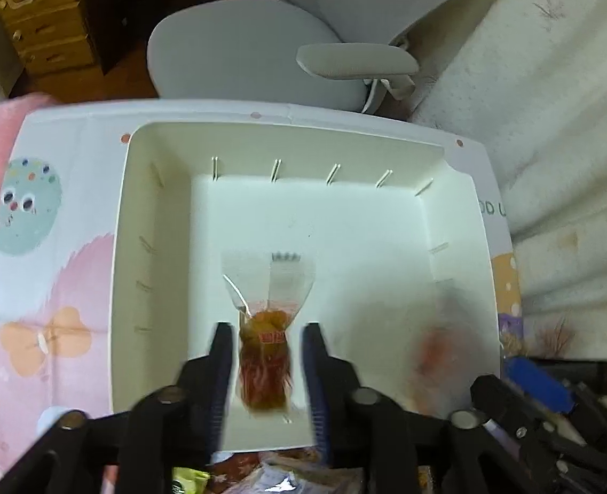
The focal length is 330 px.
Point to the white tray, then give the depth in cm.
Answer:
(153, 263), 27.7 cm

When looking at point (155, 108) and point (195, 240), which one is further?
point (155, 108)

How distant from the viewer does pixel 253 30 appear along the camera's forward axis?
66.0 cm

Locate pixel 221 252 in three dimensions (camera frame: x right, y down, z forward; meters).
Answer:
(-0.077, 0.005, 0.302)

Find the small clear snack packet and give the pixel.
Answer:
(265, 360)

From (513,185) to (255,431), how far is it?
46.2 centimetres

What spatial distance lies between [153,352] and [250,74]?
23.17 inches

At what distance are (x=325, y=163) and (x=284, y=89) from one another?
0.406 meters

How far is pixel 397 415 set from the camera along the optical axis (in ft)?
0.236

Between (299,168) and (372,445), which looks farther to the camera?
(299,168)

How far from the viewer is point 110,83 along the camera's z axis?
3.357ft

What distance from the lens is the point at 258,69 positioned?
0.631 meters

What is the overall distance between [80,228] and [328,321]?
26.3cm

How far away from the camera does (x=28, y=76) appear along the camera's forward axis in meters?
0.899

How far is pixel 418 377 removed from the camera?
0.315 m

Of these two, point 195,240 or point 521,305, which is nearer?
point 195,240

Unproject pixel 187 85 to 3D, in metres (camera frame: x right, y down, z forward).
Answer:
(-0.230, -0.333, 0.586)

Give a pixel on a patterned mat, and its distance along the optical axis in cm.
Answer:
(50, 274), 25.2 cm

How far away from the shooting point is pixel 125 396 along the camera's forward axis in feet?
0.609

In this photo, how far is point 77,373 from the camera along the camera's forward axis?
0.235m
